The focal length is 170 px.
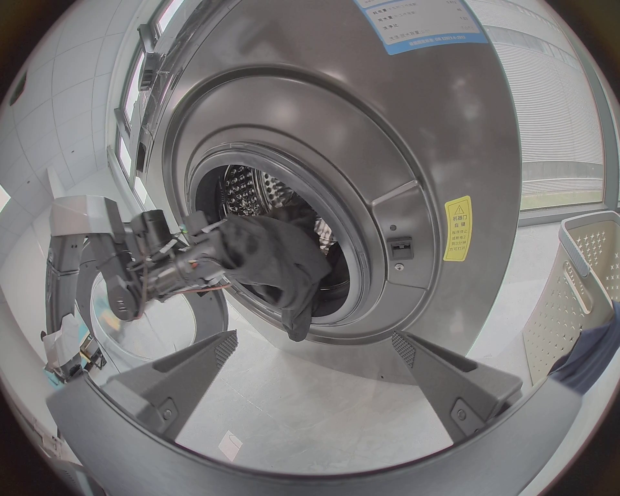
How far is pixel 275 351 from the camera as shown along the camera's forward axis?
610mm

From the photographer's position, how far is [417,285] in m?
0.146

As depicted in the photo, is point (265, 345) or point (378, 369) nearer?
point (378, 369)

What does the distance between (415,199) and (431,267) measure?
64 millimetres

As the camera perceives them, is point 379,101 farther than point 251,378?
No

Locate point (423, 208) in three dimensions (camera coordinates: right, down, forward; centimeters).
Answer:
(8.1, -2.8, 10.4)

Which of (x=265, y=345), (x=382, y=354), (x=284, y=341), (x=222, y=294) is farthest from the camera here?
(x=265, y=345)

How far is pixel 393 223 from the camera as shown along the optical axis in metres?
0.126

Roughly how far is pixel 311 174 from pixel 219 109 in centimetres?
11.8

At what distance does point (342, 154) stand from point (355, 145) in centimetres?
1.2

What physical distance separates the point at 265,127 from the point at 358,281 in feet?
0.576

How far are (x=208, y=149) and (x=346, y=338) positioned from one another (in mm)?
360

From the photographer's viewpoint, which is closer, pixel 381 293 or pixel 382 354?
pixel 381 293

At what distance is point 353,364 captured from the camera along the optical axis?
35.4cm

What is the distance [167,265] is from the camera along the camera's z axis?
17.9cm

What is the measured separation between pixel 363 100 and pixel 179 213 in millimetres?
373

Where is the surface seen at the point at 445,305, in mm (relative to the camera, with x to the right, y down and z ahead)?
(140, 60, 140)

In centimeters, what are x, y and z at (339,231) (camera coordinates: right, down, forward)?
(2.6, -1.4, 15.0)

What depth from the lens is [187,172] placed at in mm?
204

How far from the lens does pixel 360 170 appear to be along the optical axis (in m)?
0.113

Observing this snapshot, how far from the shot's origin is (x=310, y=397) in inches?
16.28

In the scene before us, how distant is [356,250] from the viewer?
0.154 m

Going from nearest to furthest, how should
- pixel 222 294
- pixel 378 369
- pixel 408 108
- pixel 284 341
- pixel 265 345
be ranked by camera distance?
1. pixel 408 108
2. pixel 378 369
3. pixel 222 294
4. pixel 284 341
5. pixel 265 345
